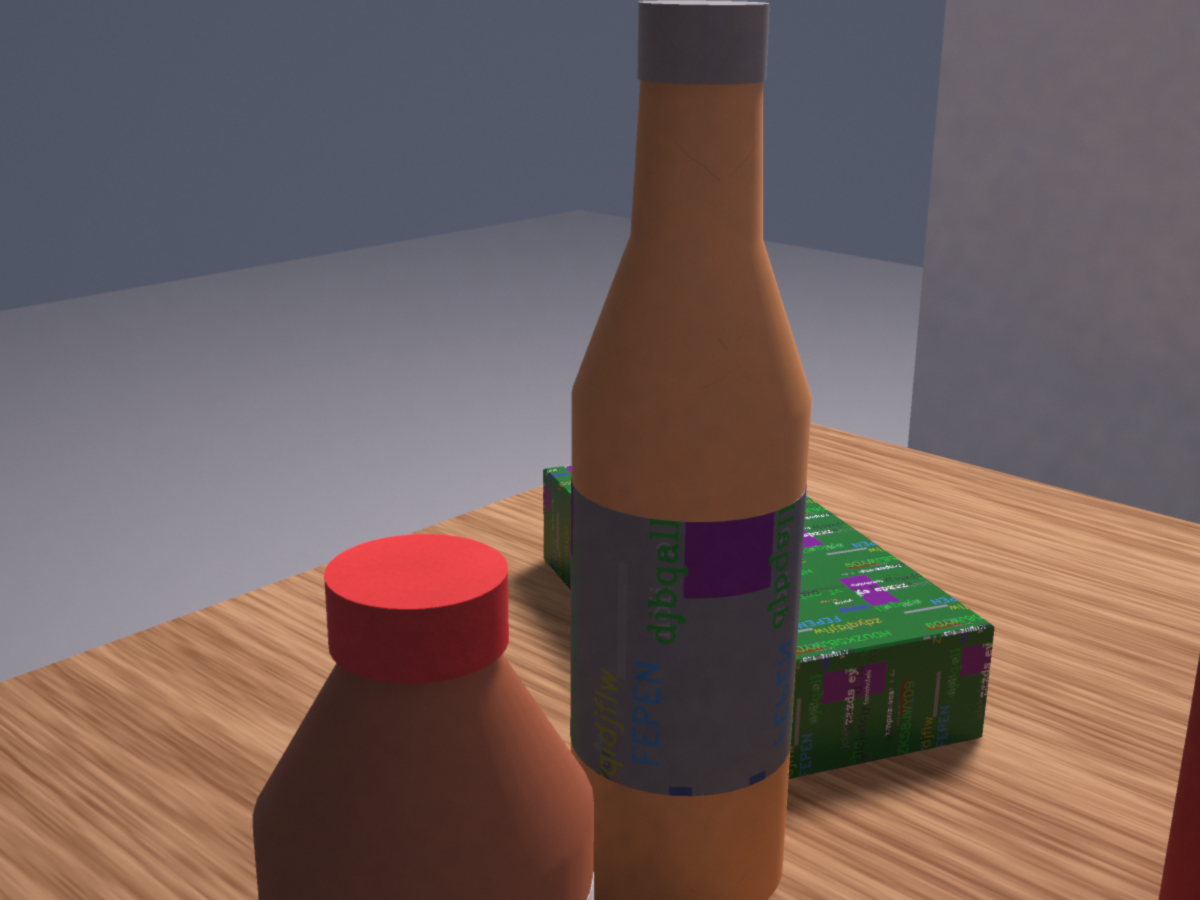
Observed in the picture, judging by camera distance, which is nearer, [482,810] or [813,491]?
[482,810]

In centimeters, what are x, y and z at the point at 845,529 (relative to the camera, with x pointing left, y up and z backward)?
(-9.1, -2.9, -52.1)

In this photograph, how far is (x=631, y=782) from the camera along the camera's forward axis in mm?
360

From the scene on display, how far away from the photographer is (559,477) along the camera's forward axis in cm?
57.1

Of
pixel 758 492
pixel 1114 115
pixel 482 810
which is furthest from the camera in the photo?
pixel 1114 115

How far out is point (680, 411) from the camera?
12.81 inches

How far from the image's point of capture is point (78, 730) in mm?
461

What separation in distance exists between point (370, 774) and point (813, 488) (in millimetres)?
478

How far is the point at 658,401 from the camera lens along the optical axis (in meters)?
0.327

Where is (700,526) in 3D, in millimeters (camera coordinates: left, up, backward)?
(-24, -18, -333)

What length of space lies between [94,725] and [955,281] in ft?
2.076

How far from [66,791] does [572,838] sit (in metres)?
0.253

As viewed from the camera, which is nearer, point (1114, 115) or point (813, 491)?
point (813, 491)

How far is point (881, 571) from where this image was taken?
1.594 feet

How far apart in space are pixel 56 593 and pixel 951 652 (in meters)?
2.441

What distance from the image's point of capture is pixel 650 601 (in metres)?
0.341

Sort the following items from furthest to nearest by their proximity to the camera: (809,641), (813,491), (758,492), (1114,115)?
(1114,115), (813,491), (809,641), (758,492)

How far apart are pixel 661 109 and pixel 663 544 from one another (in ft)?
0.331

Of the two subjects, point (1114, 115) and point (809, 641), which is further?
point (1114, 115)

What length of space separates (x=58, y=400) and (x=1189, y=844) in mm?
3741

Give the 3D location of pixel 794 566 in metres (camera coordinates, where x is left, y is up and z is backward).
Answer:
(-0.049, -0.029, -0.353)

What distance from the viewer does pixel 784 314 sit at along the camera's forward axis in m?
0.341

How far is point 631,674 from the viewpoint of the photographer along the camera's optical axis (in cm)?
35.0
